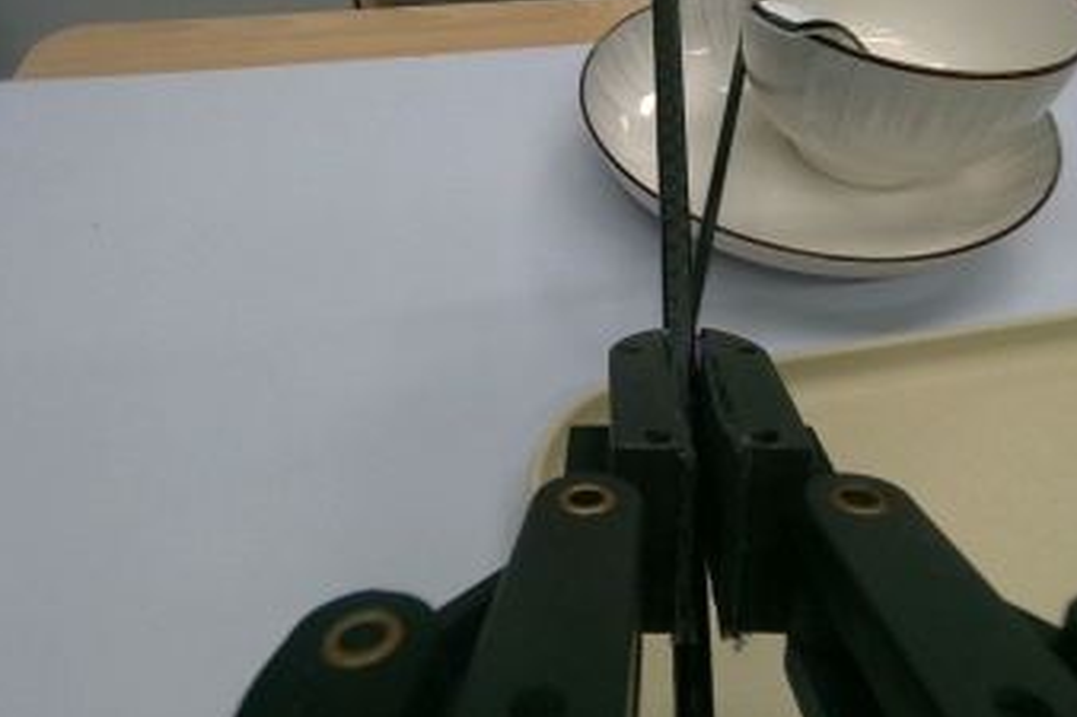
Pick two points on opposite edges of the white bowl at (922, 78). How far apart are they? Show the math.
Physical span ≈ 9.7 cm
Edges: (750, 78), (1069, 78)
Span in pixels = 1069 - 750 = 319 px
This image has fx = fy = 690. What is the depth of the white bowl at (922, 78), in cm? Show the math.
Depth = focal length · physical span / span in pixels = 690 · 9.7 / 319 = 21.0 cm
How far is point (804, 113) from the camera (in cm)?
22.9
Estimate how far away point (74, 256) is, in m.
0.242
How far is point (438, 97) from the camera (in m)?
0.311
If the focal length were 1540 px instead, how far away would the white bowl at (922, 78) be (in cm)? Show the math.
Depth = focal length · physical span / span in pixels = 1540 · 9.7 / 319 = 46.8 cm
